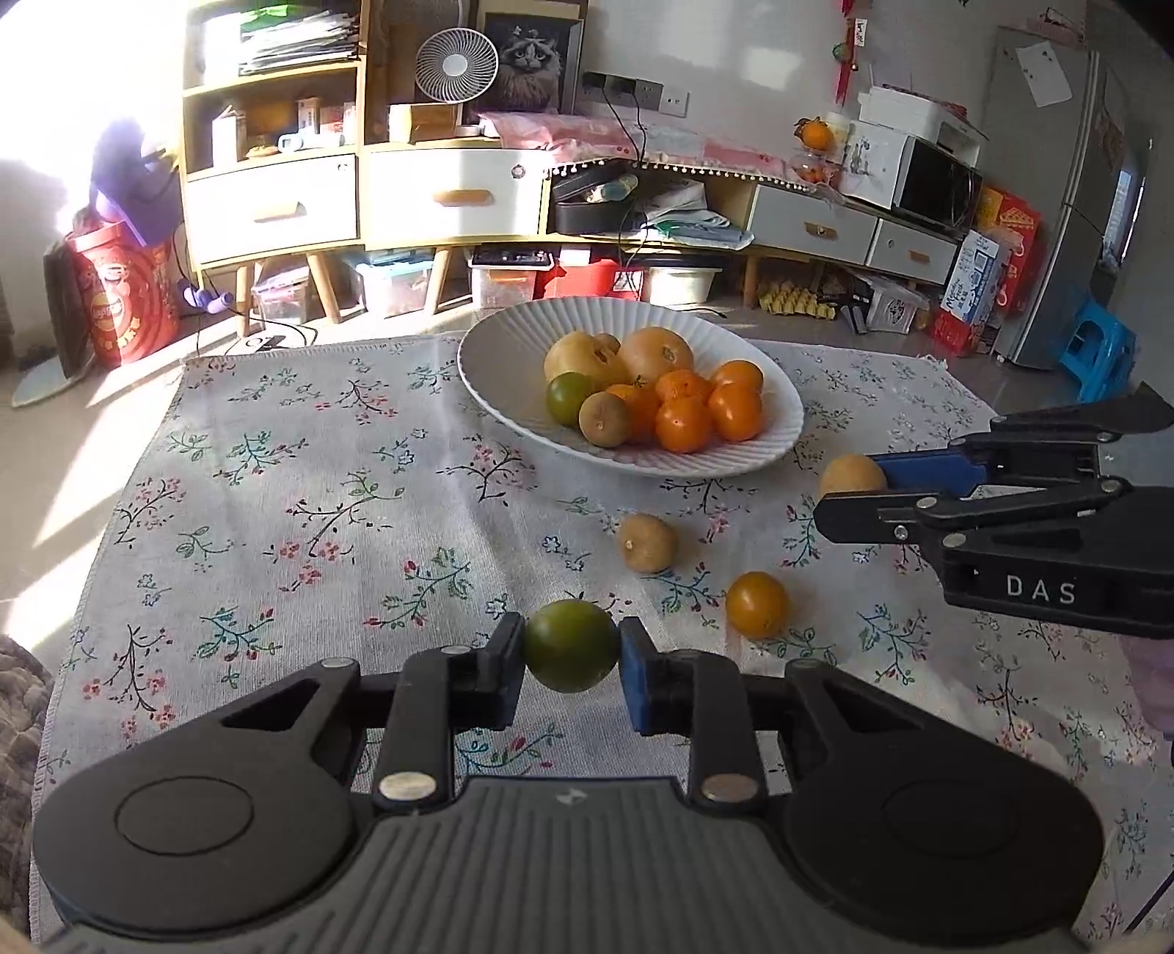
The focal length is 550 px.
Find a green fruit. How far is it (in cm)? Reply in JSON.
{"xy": [572, 641], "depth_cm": 13.4}
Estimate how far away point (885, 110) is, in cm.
111.2
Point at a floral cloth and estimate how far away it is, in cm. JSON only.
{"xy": [312, 505], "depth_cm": 24.5}
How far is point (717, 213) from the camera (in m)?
1.232
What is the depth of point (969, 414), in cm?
43.9
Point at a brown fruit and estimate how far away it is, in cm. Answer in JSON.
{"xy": [646, 538], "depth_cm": 23.7}
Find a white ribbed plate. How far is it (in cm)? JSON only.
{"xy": [503, 352], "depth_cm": 32.7}
